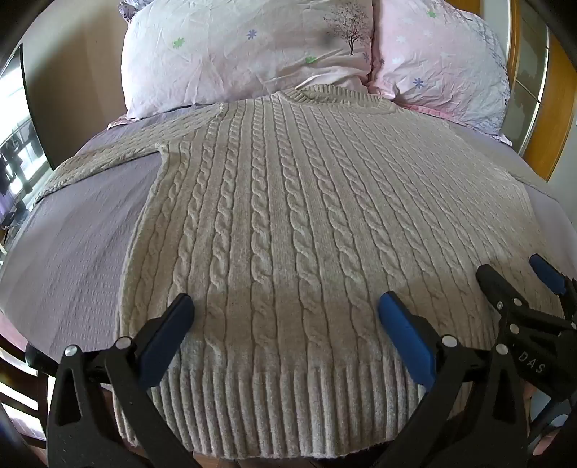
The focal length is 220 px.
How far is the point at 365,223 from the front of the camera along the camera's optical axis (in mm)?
150

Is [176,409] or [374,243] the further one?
[374,243]

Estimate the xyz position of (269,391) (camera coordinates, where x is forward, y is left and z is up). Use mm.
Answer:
(82, 8, -70)

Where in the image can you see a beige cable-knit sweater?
(288, 223)

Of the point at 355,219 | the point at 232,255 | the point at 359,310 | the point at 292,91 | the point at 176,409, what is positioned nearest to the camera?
the point at 176,409

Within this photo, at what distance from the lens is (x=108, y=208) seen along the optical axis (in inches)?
6.78

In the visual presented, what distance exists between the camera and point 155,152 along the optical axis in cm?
23.4

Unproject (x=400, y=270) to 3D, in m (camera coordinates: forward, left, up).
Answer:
(0.125, -0.070, -0.021)

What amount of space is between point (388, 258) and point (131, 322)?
6.20 inches

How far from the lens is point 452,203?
0.562 ft

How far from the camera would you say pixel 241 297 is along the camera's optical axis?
11.3 centimetres

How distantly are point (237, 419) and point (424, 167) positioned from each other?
0.275 metres

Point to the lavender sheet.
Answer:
(75, 237)

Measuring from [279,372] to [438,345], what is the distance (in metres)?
0.070

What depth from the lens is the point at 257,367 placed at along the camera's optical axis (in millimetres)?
90

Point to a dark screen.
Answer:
(18, 119)

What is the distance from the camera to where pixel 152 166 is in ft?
0.702

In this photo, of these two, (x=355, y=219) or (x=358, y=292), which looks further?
(x=355, y=219)

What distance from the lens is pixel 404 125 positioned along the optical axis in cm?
29.1

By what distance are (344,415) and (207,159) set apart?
228mm
